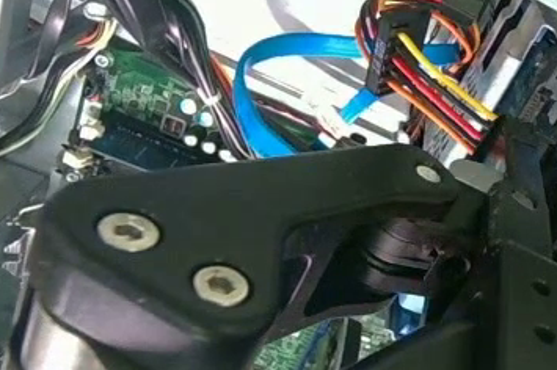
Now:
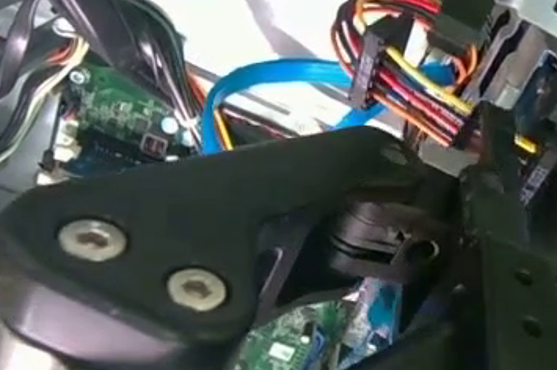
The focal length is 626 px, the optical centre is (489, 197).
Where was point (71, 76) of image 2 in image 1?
[96, 59]
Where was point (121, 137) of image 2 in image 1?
[142, 118]
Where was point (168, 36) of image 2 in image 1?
[193, 19]
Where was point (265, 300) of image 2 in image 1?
on the gripper
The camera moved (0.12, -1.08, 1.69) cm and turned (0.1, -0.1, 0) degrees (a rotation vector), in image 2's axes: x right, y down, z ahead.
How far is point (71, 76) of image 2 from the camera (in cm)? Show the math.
Same point in image 1: (96, 59)
Lens distortion: too large to triangulate
Depth by eye ≈ 27.6 cm
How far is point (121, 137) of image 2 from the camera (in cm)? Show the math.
Same point in image 1: (142, 118)
Lens distortion: small
Corrected for the turn = (142, 118) rotated by (-0.1, 0.1, 0) degrees = (144, 119)
Parallax in x = 144 - 121 = 23 px
Pixels from centre = 144 - 489 = -345 px
Depth = (focal length × move right - pixels from centre × move ahead) / parallax = (626 × 0.12 - (-345) × 1.69) / 23 = (75.12 - (-583.05)) / 23 = 658.17 / 23 = 28.6 cm
